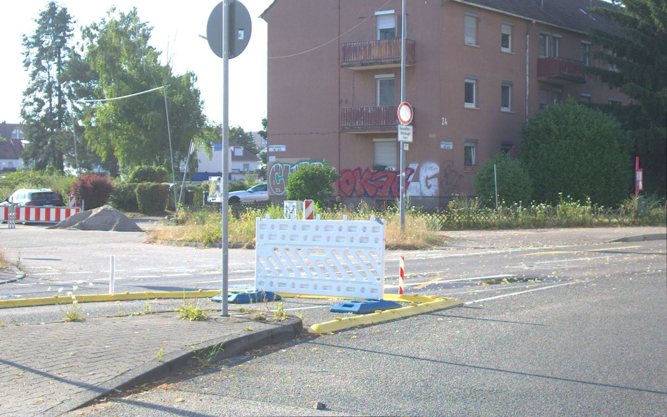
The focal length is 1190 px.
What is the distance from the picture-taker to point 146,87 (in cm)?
7486

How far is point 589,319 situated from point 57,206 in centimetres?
3756

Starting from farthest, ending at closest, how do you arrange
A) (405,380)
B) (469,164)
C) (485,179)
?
(469,164) > (485,179) > (405,380)

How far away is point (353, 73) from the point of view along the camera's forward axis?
53193 mm

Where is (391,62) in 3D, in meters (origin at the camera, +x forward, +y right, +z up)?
(50.63, 2.56, 6.01)

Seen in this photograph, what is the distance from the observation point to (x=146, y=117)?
75.0 m

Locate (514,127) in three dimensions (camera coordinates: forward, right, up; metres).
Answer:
(54.96, 8.45, 3.55)

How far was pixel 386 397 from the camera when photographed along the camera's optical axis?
8.41 m

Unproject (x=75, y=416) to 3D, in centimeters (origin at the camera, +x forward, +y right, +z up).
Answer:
(773, -166, -137)

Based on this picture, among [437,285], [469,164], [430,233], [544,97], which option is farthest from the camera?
[544,97]

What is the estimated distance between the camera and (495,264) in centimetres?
2348

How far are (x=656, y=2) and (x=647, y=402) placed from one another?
51.8 metres

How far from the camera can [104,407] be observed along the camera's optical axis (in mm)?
7997

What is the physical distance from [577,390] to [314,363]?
223cm

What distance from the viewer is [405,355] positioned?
10537 millimetres

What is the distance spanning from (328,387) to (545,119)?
148 feet

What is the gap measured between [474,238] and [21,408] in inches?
982

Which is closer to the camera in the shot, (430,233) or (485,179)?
(430,233)

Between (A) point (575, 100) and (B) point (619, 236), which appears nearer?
(B) point (619, 236)

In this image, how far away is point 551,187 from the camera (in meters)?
51.1

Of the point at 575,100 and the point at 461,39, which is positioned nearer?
the point at 461,39

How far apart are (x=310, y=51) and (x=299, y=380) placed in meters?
46.2

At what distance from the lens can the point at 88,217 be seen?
154 feet
